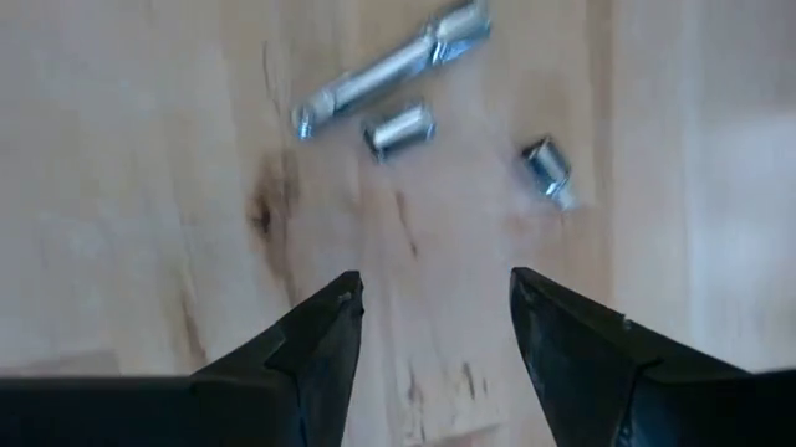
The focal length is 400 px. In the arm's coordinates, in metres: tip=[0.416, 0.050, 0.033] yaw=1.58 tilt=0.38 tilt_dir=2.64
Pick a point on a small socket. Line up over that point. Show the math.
Small socket: pixel (393, 132)
Going straight down, the gripper lands at: (405, 270)
Offset right in the image ≈ -0.007 m
Offset up in the image ≈ 0.047 m
Image right, in the arm's axes = (cos(yaw), sin(yaw)) = (cos(1.58), sin(1.58)) = (-0.009, 1.000)
Image up, in the arm's axes = (-sin(yaw), cos(yaw)) = (-1.000, -0.009)
Move = offset right × image right + offset up × image up = -0.007 × (-0.009, 1.000) + 0.047 × (-1.000, -0.009) = (-0.047, -0.007) m
Target = tip + move = (0.416, 0.050) + (-0.047, -0.007) = (0.369, 0.043) m
Length of the move = √((-0.047)² + (-0.007)²) = 0.048 m
Lined up to begin with (within 0.02 m)? 0.048 ≥ 0.02, so no
